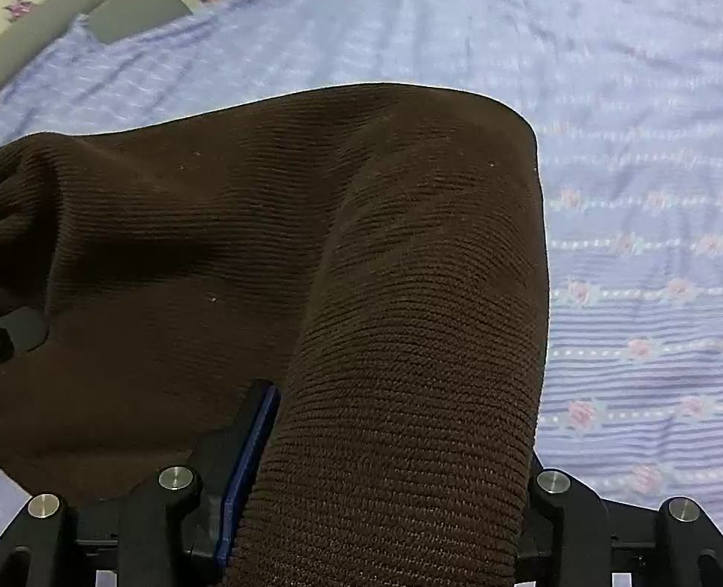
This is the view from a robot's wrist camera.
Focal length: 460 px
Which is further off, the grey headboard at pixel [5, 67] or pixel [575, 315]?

the grey headboard at pixel [5, 67]

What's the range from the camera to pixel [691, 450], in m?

Its depth is about 0.238 metres.

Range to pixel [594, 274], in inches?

About 13.4 inches.

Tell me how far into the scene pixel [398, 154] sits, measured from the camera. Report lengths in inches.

5.2 inches from the camera.

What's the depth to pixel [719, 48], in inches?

About 16.8 inches from the camera.

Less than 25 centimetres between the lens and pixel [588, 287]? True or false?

false

